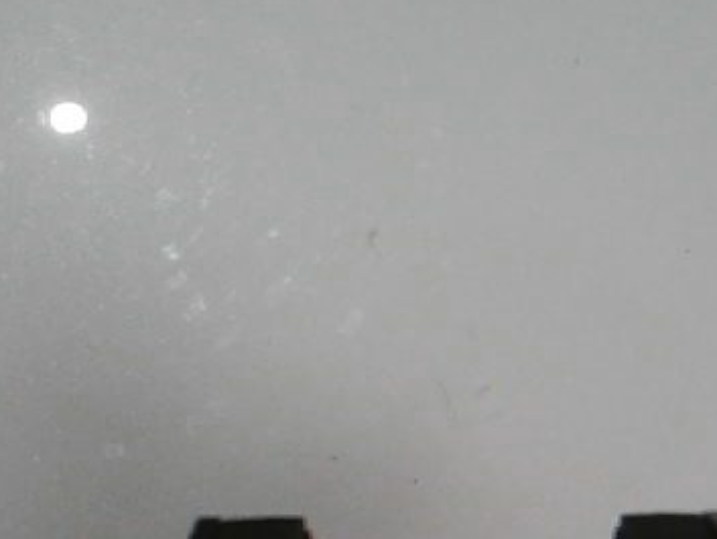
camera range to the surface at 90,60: 0.347 meters.
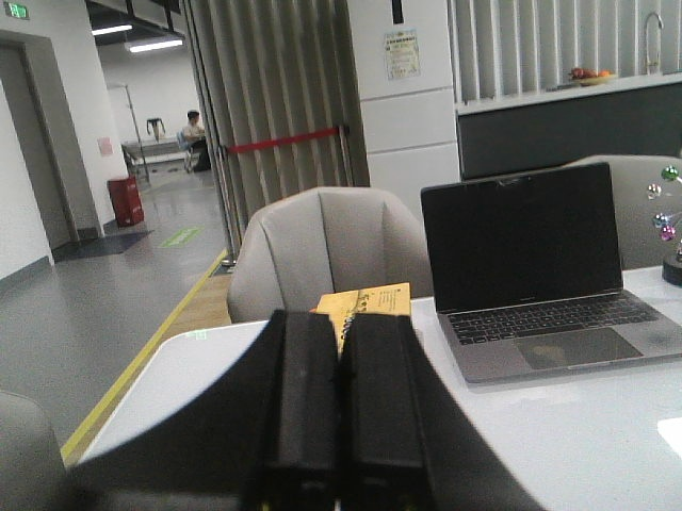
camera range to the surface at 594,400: 0.595 meters.
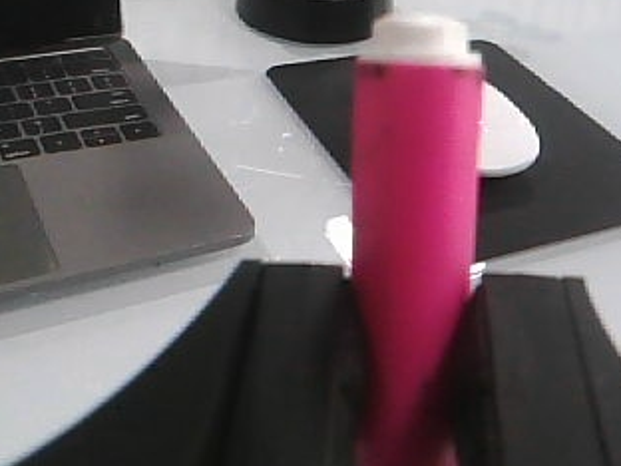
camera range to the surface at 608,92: 0.595 meters.
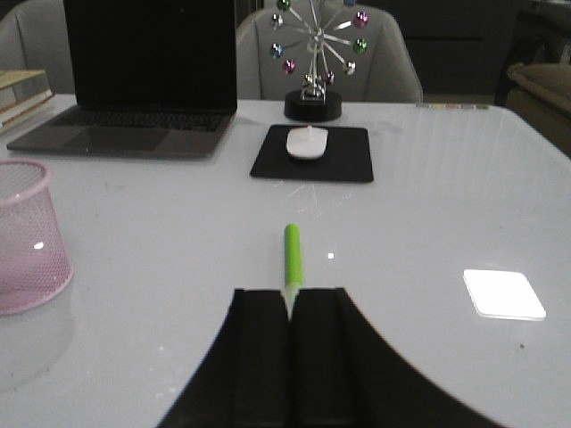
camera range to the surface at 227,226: 0.481 meters.
